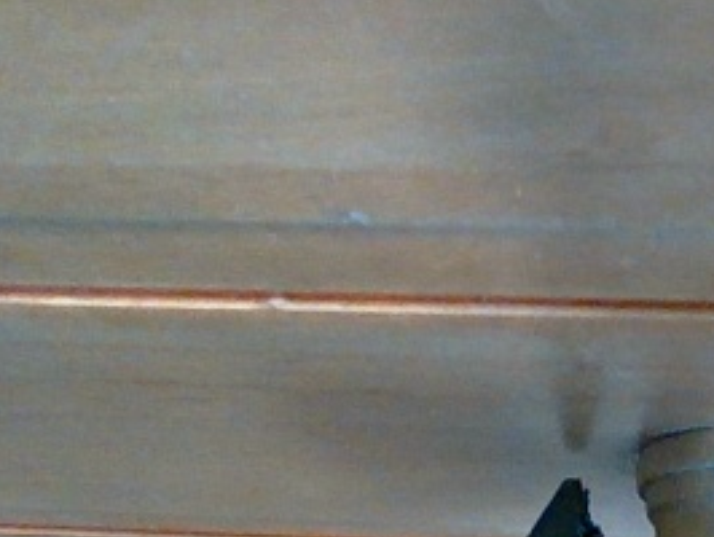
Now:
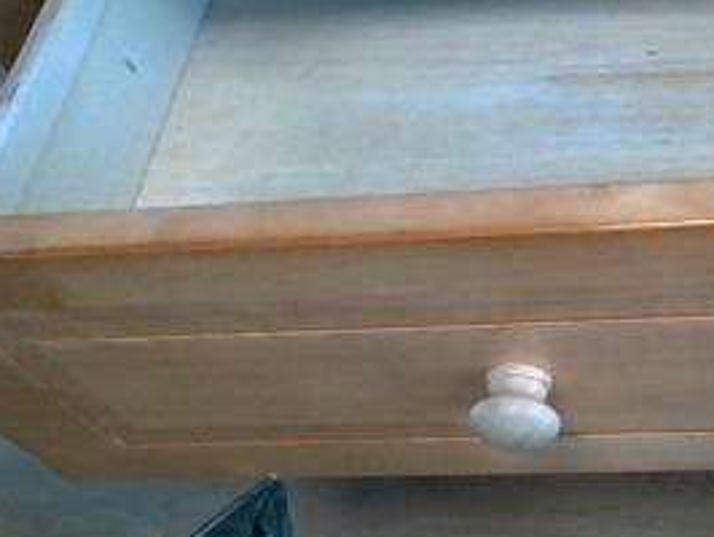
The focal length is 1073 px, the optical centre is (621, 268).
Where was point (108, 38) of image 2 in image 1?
out of view
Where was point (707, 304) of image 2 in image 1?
out of view
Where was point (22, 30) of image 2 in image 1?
out of view
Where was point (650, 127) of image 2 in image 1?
out of view
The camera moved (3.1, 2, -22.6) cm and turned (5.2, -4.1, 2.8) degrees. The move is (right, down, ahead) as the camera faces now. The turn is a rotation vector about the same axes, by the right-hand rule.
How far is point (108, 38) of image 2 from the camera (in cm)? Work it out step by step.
In image 1: out of view, so can't triangulate
Depth by eye: about 39.5 cm
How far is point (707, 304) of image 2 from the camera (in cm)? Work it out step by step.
In image 1: out of view, so can't triangulate
Depth by eye: about 26.7 cm
